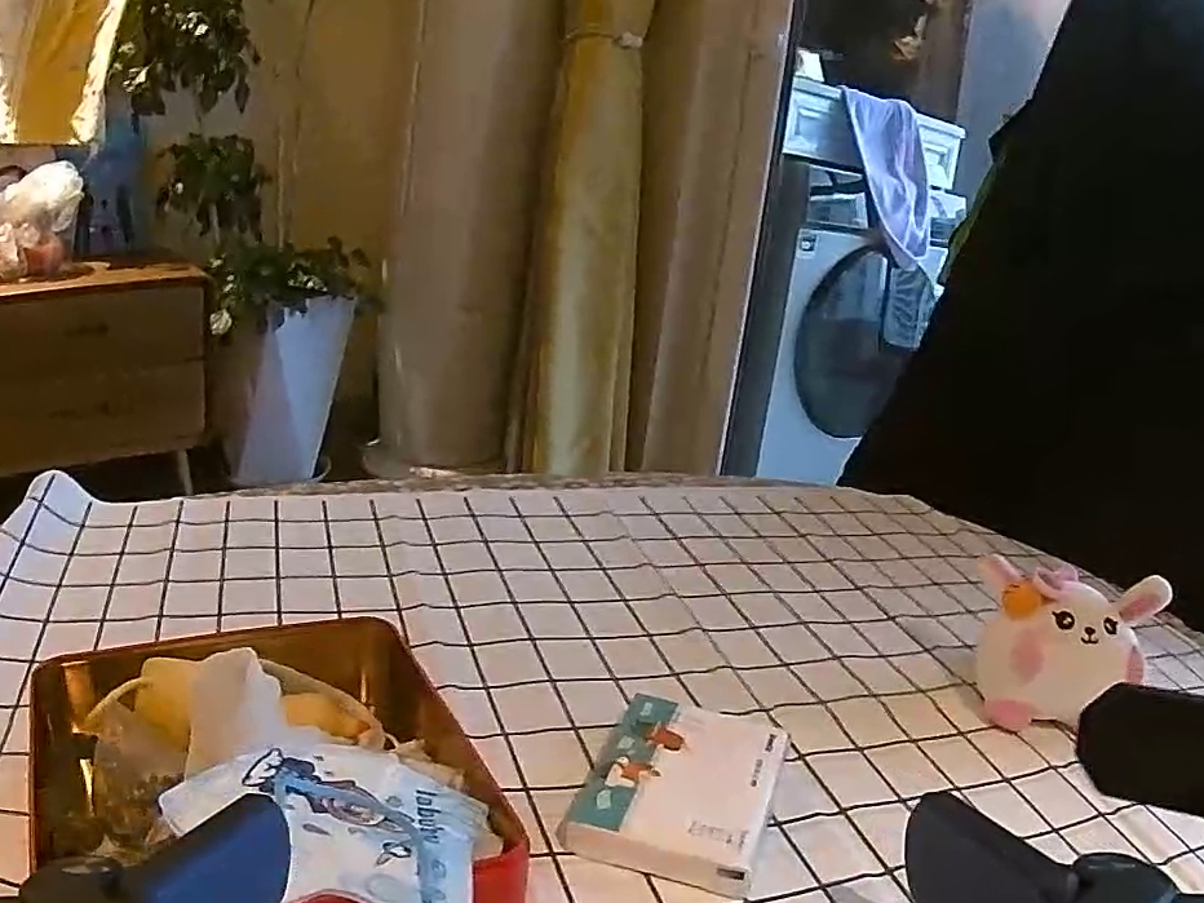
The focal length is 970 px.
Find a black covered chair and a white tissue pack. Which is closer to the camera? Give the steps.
Black covered chair: pixel (1165, 331), depth ≈ 82.7 cm
White tissue pack: pixel (681, 793), depth ≈ 43.9 cm
Comparison: 43.9 < 82.7
Answer: white tissue pack
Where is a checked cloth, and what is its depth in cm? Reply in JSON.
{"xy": [674, 589], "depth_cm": 67.8}
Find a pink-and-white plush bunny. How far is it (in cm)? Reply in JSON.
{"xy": [1062, 647], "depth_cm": 52.5}
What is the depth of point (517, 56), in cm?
164.9
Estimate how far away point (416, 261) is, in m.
1.832
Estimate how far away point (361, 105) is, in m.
1.799
